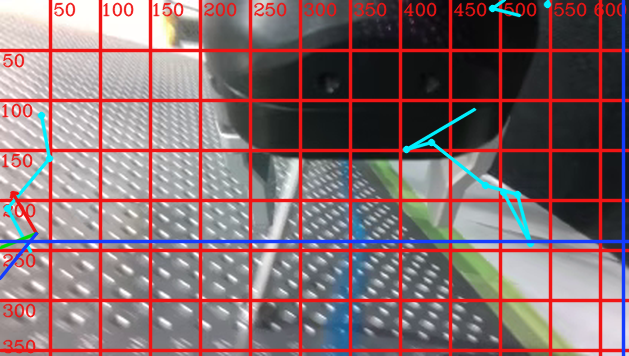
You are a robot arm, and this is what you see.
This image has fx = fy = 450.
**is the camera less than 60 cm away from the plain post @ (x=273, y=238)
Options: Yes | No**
Yes

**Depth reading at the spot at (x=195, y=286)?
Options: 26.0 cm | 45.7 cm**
26.0 cm

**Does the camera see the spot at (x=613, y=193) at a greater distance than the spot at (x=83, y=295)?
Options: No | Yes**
Yes

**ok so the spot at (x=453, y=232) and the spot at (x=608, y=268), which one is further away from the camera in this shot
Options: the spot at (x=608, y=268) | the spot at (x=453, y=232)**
the spot at (x=608, y=268)

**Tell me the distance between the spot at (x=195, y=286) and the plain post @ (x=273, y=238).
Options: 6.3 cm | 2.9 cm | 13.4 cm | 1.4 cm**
6.3 cm

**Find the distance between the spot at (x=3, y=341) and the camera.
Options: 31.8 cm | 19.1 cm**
19.1 cm

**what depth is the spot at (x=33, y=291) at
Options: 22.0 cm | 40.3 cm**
22.0 cm

